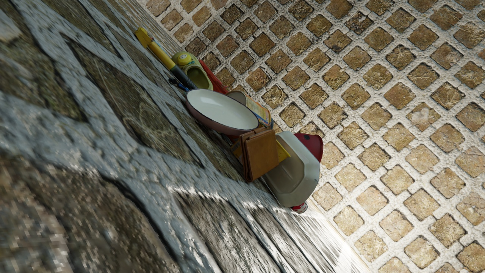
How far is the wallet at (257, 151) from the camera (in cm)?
79.3
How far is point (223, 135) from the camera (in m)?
0.943
